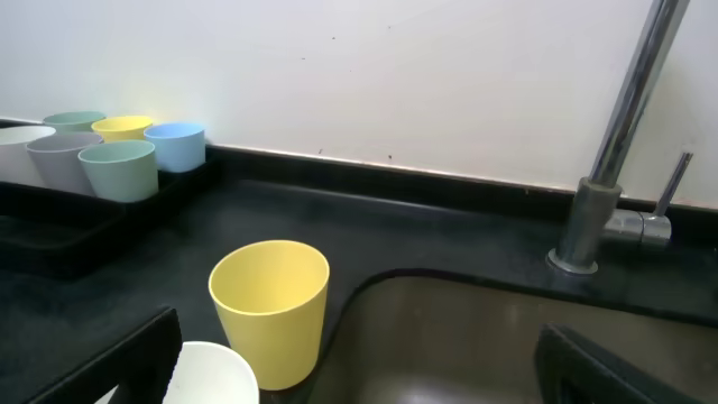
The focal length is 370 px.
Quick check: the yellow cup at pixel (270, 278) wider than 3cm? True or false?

True

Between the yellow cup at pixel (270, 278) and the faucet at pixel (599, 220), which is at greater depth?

faucet

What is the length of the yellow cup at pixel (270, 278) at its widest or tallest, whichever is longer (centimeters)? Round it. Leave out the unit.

10

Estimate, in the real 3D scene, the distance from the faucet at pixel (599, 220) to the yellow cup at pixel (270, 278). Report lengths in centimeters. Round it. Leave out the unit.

31

